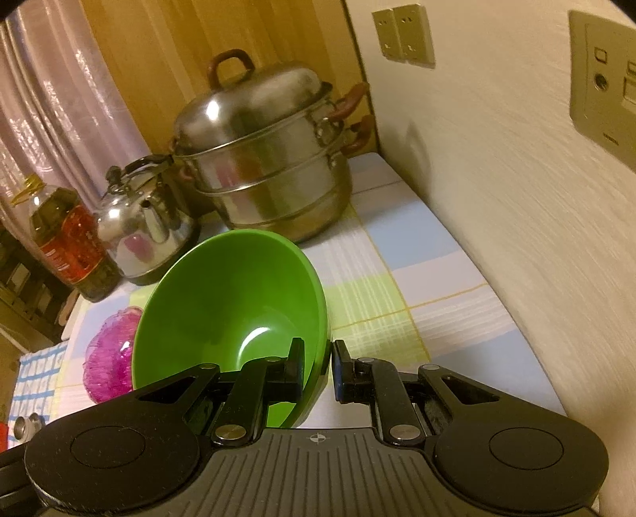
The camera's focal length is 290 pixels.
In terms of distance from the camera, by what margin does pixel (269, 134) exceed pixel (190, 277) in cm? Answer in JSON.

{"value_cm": 17.4}

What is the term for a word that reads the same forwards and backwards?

A palindrome

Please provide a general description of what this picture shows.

A black gripper is positioned before a green bowl on a cloth-covered surface, with a stacked metal pot, a kettle, a bottle and a pink translucent dish nearby.

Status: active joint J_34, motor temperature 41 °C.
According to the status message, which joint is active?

J_34

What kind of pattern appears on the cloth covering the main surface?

A checked pattern

